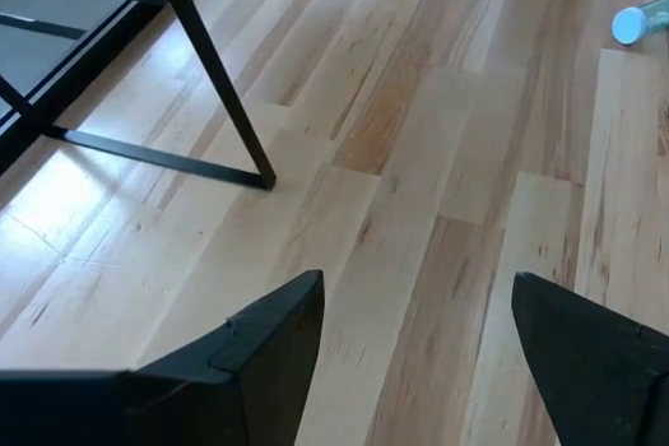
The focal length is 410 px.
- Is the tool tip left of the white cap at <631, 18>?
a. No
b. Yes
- b.
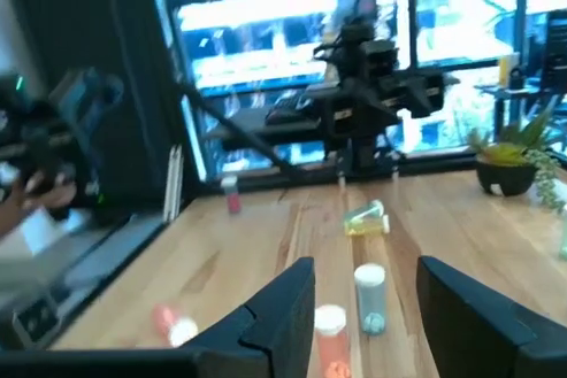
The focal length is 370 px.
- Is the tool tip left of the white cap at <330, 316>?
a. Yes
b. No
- b.
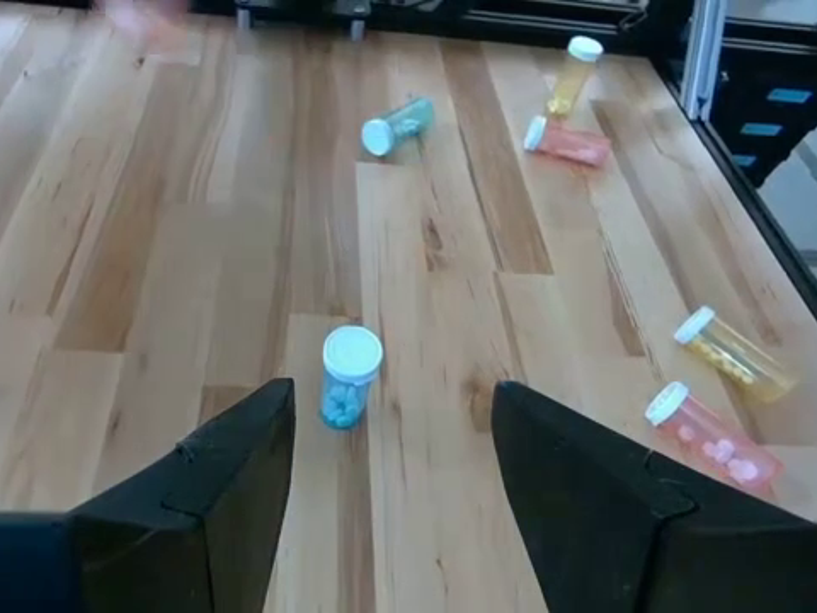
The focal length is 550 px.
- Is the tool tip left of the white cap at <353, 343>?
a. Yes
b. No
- b.
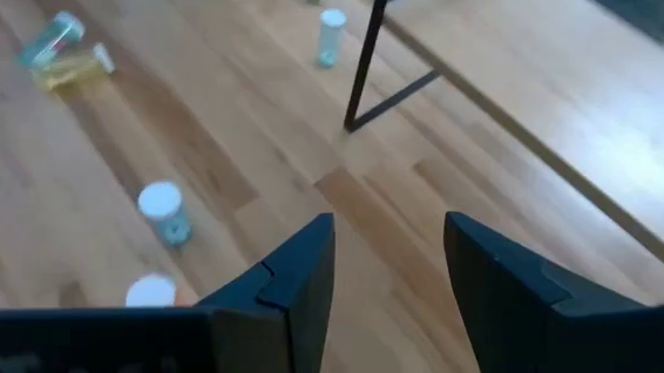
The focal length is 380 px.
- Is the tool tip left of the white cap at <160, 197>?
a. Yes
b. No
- b.
